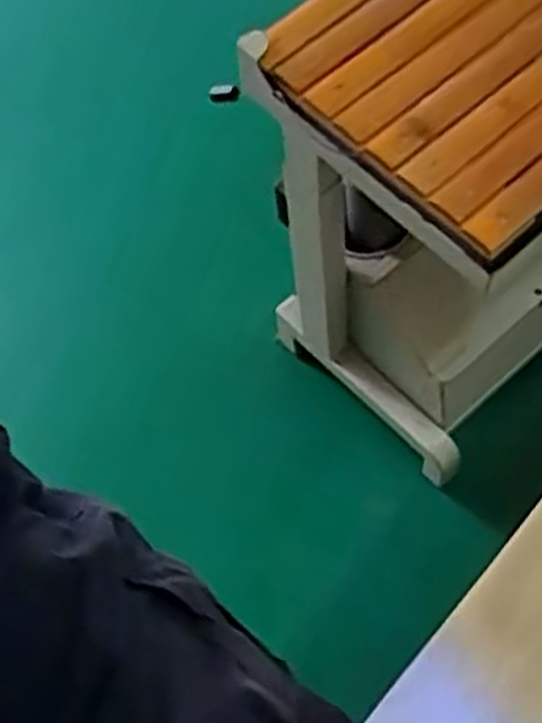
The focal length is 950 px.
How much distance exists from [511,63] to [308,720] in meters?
0.565

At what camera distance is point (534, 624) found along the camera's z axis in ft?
1.039

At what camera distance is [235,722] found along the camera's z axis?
0.488m

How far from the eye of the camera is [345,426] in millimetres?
1192

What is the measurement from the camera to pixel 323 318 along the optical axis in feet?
3.560

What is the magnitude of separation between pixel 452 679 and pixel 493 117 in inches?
22.46

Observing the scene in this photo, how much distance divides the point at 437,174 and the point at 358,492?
1.805 ft

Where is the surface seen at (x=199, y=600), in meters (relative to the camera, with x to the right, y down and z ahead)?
(-0.041, 0.136, 0.540)

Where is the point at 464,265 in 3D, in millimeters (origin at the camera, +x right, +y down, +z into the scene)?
(149, -74, 733)

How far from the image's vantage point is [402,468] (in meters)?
1.143

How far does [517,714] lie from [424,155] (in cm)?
53.1

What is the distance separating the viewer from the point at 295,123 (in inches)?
31.27

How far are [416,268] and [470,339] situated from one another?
0.097 meters

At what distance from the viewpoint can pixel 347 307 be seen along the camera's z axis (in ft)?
3.436

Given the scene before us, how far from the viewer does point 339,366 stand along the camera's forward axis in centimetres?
113.4

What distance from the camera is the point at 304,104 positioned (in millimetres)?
772

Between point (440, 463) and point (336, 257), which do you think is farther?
point (440, 463)

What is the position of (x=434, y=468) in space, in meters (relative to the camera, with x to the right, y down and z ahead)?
(0.193, 0.126, 1.111)

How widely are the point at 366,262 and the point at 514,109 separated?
28.6 centimetres
